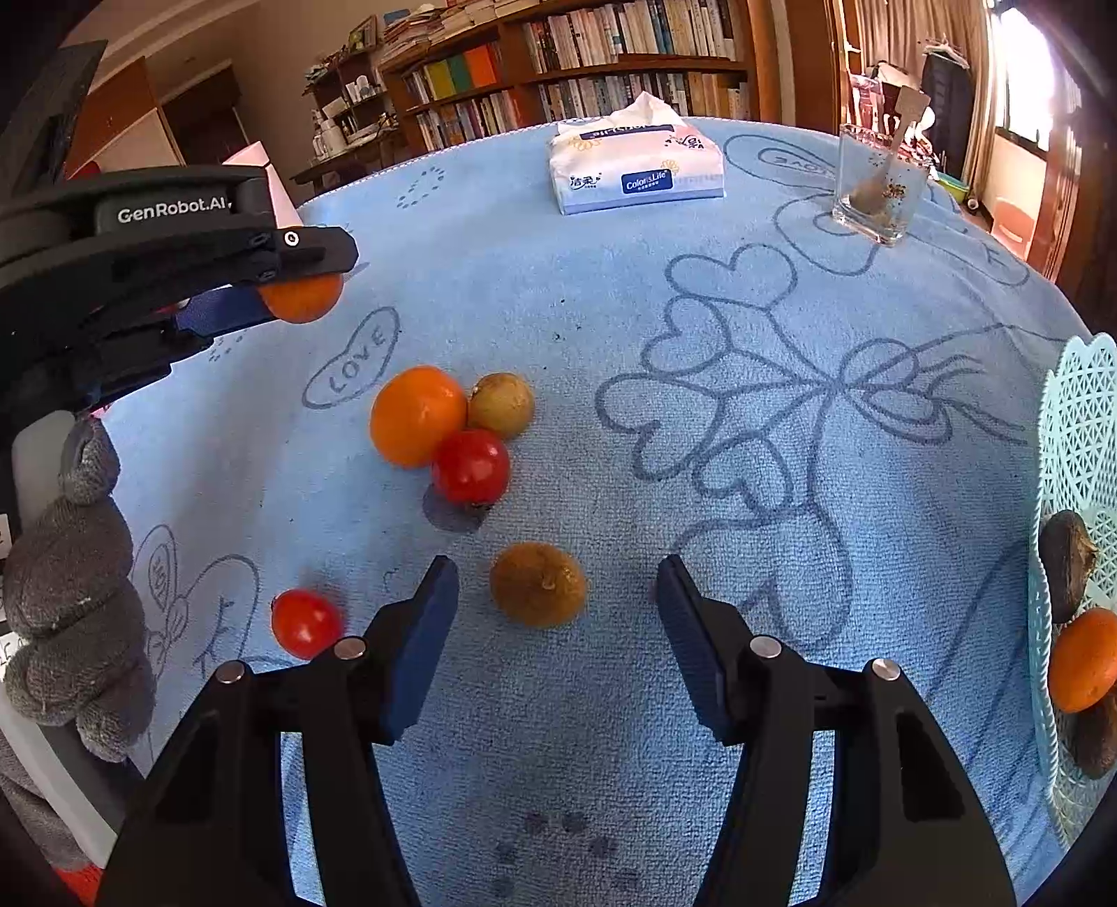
nearer the camera, the red tomato at (472, 466) or the tissue pack:
the red tomato
distant one of the round table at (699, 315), the brownish fruit:
the round table
the red tomato at (472, 466) measured width:
2.8 cm
